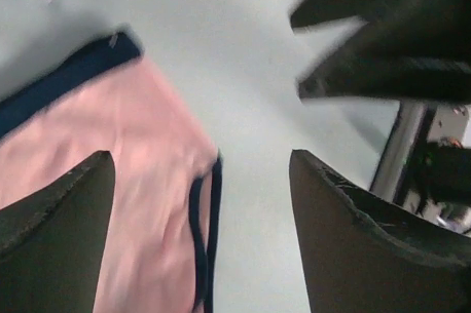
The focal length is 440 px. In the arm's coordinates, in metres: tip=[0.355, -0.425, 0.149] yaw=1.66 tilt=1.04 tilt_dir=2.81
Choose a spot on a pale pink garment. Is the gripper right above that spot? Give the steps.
Pale pink garment: at (121, 114)
Spot straight below the gripper: (72, 143)
Error right in the picture ≈ 0.031 m
Error up in the picture ≈ 0.017 m
Picture right, in the arm's axes = (cos(yaw), sin(yaw)) = (cos(1.66), sin(1.66)) = (-0.089, 0.996)
Picture up, in the arm's axes = (-sin(yaw), cos(yaw)) = (-0.996, -0.089)
Move = error right · picture right + error up · picture up = 0.031 · (-0.089, 0.996) + 0.017 · (-0.996, -0.089) = (-0.020, 0.029) m
Goal = tip + move = (0.355, -0.425) + (-0.020, 0.029) = (0.335, -0.396) m
Distance to move = √((-0.020)² + 0.029²) = 0.035 m
Lined up (within 0.02 m)? 0.035 ≥ 0.02, so no
